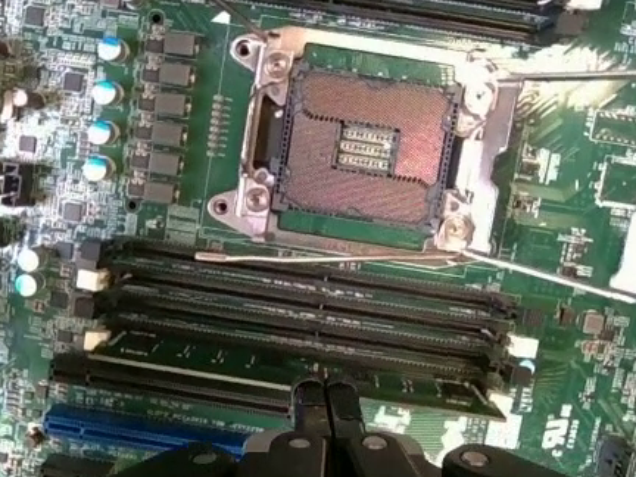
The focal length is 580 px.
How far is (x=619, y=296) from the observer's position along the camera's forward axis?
0.515 ft

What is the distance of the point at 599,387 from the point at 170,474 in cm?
17.9

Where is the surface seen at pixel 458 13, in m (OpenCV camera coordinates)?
(0.047, -0.076, 0.196)

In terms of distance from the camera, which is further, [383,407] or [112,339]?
[383,407]

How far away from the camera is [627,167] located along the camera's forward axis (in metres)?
0.208

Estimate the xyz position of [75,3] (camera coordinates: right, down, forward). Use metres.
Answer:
(-0.085, -0.083, 0.195)

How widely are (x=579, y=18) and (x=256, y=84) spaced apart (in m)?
0.104

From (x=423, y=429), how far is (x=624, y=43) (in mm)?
154

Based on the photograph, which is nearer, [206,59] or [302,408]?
[302,408]

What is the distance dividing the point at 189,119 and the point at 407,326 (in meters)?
0.107

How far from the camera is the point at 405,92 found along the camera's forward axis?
20.0 cm

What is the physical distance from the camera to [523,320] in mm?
197

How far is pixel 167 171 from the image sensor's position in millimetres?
198

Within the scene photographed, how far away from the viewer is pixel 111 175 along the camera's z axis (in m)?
0.202

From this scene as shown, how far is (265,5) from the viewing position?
0.646ft

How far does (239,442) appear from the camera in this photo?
216 millimetres

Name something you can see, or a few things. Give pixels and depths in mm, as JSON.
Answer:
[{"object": "processor socket", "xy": [359, 149], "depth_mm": 204}, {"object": "ram", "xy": [224, 354], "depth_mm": 199}]

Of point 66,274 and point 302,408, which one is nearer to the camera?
point 302,408
